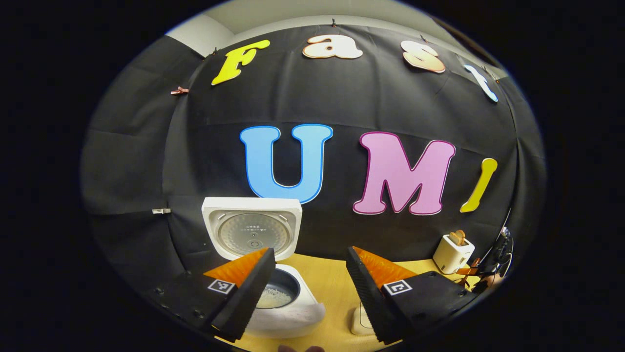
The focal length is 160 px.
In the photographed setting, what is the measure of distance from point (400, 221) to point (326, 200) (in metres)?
0.302

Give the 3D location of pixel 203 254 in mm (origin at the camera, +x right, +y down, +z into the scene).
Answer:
(-626, 492, 640)

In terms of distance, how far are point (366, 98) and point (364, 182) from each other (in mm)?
318

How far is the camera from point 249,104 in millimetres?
503

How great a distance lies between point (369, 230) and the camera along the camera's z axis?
54.2 centimetres

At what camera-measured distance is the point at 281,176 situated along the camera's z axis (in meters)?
0.543

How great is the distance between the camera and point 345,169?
49.3 cm

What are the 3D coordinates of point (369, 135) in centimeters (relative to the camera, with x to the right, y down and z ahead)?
(17.7, -15.3, 44.3)

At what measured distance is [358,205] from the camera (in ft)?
1.685

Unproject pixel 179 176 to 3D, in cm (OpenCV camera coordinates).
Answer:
(-68.4, -1.8, 59.3)

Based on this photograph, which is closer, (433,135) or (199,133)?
(433,135)

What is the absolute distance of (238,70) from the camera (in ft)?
1.587

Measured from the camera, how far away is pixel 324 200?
1.760ft

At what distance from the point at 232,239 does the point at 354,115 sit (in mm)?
555

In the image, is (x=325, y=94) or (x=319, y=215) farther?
(x=319, y=215)

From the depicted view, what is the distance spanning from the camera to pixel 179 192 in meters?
0.594

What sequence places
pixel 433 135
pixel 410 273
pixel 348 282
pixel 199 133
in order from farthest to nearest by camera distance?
pixel 199 133
pixel 348 282
pixel 433 135
pixel 410 273

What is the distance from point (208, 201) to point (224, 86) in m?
0.600

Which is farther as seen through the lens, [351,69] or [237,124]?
[237,124]

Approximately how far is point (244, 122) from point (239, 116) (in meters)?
0.044

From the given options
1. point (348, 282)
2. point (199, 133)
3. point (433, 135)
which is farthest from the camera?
point (199, 133)

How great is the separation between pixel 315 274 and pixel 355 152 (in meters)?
0.584

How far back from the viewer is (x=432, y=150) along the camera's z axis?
0.394m
